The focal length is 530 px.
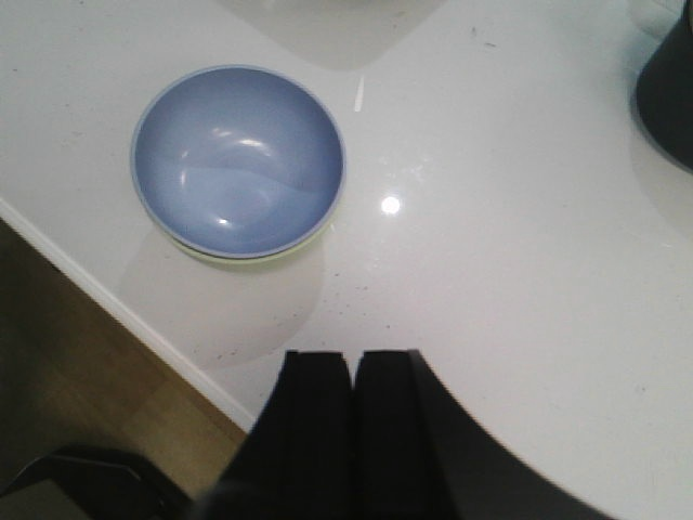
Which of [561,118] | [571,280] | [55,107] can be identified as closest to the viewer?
[571,280]

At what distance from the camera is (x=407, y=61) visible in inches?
19.56

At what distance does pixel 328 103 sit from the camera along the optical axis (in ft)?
1.531

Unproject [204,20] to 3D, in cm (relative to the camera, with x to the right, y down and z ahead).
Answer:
(-12.9, -21.1, 49.8)

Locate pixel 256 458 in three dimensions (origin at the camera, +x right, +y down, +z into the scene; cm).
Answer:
(-1.3, 3.1, 8.0)

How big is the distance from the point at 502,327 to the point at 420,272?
0.070 m

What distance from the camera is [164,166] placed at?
36.1 centimetres

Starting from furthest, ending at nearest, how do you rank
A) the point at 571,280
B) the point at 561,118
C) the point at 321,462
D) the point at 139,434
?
1. the point at 139,434
2. the point at 561,118
3. the point at 571,280
4. the point at 321,462

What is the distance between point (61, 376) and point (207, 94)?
914 mm

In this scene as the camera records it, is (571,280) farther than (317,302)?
Yes

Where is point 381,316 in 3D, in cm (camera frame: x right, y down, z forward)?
(2.8, 4.9, 38.0)

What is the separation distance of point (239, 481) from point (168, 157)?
0.321 metres

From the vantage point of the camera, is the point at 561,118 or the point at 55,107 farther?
the point at 561,118

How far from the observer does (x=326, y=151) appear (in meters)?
0.372

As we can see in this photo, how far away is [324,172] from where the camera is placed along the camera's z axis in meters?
0.374

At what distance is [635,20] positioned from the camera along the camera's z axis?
54.9 centimetres

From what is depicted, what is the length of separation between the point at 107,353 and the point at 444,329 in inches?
35.97

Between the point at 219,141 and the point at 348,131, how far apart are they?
11.6 cm

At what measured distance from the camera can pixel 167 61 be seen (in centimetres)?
47.2

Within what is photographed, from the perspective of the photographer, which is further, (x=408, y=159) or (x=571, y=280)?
(x=408, y=159)

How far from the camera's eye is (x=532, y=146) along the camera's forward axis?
1.514ft

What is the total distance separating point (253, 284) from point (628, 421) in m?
0.272

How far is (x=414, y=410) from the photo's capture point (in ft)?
0.307
